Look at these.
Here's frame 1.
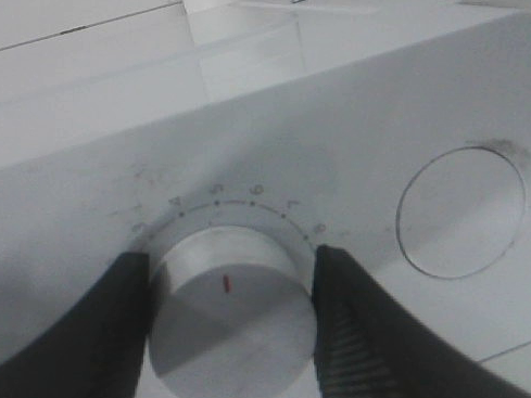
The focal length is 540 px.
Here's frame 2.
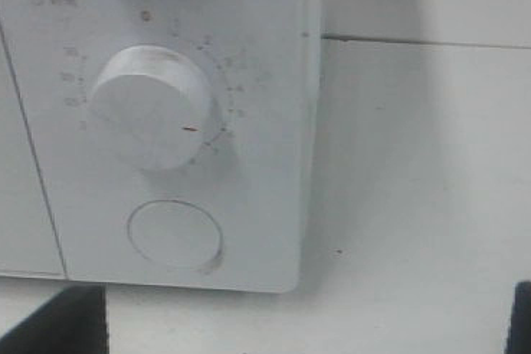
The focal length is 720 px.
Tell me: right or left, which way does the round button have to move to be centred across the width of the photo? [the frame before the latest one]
left
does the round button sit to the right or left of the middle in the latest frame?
left
